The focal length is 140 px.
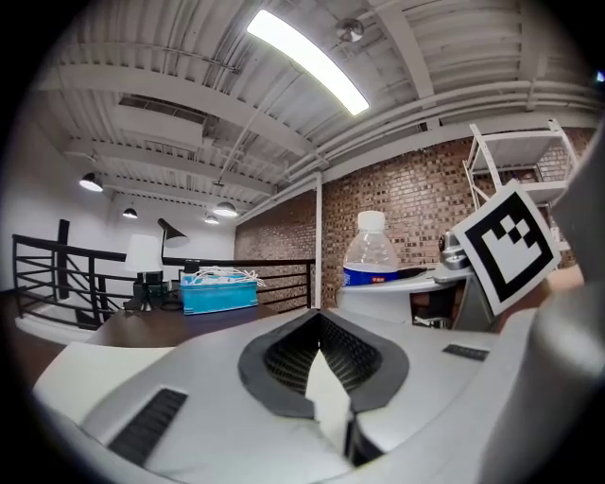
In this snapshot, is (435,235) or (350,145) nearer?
(435,235)

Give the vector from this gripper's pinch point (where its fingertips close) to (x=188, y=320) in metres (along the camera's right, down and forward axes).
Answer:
(-0.501, 0.277, 0.323)

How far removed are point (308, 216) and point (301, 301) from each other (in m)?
1.505

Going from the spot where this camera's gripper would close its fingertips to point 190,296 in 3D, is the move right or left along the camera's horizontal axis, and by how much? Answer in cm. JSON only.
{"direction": "left", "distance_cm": 53.6}

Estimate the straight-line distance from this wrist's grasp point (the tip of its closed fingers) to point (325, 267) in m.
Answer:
2.100

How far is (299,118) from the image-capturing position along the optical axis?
1564 millimetres

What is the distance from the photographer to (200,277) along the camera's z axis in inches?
25.97

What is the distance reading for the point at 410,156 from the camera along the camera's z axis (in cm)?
141.2

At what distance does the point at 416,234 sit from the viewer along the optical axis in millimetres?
1360

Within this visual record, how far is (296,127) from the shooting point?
5.614 ft

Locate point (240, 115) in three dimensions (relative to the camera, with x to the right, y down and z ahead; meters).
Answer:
(-0.815, -1.473, 1.272)

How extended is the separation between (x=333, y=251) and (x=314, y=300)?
825 mm

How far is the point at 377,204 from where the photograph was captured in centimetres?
170.4

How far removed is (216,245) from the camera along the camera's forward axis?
4.259 meters

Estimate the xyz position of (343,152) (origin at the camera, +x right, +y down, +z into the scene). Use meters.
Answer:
(0.477, -1.227, 1.792)

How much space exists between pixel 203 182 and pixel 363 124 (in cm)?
371.8

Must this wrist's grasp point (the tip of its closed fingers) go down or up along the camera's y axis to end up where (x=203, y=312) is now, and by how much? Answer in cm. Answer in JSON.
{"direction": "down", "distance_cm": 28.3}

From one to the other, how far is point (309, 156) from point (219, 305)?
207.8cm

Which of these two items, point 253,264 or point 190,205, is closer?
point 253,264

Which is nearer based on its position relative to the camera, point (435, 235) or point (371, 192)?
point (435, 235)

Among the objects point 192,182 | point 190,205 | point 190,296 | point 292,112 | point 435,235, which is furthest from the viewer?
point 190,205

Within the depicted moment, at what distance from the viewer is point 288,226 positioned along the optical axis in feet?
9.618

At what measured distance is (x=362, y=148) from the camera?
5.876ft

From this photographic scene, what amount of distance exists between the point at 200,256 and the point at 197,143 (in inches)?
145.37

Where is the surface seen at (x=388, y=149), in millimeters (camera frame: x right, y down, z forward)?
(1069, -1218, 1590)

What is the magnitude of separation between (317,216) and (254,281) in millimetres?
1679

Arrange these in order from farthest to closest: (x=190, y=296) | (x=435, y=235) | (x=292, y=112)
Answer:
(x=292, y=112)
(x=435, y=235)
(x=190, y=296)
